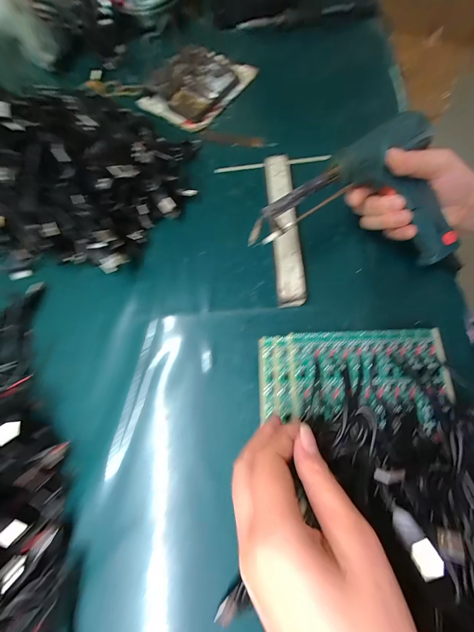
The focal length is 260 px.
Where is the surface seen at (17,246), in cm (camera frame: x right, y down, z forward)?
(-26.4, -8.4, 31.0)

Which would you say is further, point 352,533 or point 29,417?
point 29,417

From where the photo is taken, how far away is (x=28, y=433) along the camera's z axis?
0.800ft

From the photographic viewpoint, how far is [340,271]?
0.30 meters

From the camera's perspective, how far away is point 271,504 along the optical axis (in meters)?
0.13

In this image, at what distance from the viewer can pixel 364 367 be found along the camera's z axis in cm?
24.7

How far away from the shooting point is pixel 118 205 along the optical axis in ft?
1.00

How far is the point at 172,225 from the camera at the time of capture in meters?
0.33

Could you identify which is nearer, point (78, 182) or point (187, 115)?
point (78, 182)

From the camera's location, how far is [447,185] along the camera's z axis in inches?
9.71

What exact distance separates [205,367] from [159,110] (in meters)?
0.40

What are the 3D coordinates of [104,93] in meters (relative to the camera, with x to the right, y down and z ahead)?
(-0.213, -0.357, 0.414)

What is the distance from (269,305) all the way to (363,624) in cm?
23.0

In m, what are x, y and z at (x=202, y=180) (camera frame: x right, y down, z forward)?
(-0.046, -0.182, 0.346)

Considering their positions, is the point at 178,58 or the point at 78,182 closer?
the point at 78,182

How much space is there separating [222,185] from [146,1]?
0.38 m

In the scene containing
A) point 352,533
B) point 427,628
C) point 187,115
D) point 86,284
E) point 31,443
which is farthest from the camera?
point 187,115

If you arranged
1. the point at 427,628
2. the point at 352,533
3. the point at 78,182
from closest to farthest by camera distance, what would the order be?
the point at 352,533, the point at 427,628, the point at 78,182

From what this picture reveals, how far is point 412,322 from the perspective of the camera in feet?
0.89

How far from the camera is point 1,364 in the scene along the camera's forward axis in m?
0.28

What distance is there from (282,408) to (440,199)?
25.8cm

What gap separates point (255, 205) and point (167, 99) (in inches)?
8.95

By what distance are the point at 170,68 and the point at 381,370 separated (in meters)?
0.51
